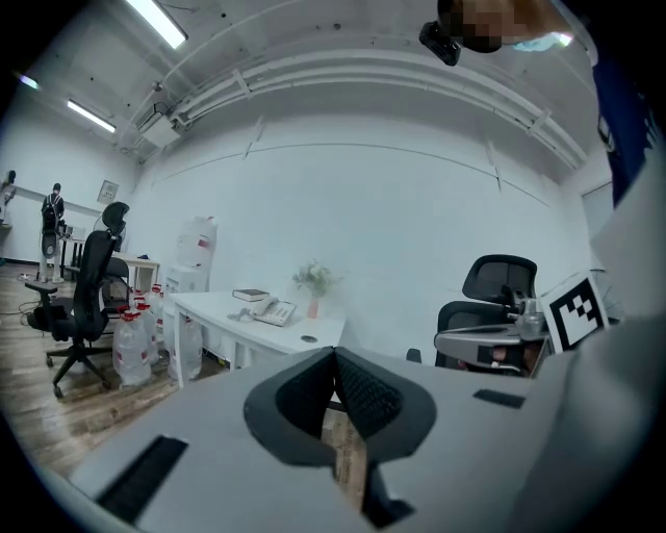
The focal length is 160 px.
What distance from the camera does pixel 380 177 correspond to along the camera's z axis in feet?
3.431

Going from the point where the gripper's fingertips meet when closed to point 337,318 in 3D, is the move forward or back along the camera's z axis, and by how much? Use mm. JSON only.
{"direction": "forward", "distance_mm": 810}

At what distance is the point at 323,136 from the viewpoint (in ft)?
3.837

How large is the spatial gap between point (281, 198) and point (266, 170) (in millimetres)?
380

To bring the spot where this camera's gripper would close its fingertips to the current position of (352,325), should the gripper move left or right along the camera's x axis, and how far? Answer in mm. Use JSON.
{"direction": "right", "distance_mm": 134}

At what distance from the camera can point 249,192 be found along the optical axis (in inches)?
49.46

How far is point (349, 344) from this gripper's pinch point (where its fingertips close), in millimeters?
1002

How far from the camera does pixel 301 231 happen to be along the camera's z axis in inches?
44.21

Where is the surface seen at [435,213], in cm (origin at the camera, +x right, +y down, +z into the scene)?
(73.1, -37.5, 94.9)

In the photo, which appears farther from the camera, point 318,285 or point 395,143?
point 395,143

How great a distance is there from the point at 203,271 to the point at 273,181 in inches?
40.15

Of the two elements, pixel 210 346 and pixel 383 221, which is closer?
pixel 383 221

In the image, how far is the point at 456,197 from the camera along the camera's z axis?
924mm

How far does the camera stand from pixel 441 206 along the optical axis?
3.095ft

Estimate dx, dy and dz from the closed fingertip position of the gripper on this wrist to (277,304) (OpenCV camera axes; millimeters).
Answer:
(-276, 133, 644)

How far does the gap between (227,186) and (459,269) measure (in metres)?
2.137

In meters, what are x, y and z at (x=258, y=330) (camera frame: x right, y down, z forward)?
(-0.275, 0.241, 0.545)

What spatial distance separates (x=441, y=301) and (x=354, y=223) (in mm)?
793

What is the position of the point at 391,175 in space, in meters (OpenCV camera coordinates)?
(0.455, -0.687, 1.030)

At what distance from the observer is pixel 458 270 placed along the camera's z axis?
2.924 ft

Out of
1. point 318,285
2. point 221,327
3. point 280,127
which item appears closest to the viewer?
point 221,327

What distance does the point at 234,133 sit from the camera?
1.408 meters

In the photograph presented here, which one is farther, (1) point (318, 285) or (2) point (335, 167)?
(2) point (335, 167)

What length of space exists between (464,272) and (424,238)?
37.1cm

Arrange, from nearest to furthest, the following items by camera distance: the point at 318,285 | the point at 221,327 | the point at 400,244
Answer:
1. the point at 221,327
2. the point at 318,285
3. the point at 400,244

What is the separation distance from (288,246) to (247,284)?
47.2 cm

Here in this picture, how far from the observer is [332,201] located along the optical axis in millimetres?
1098
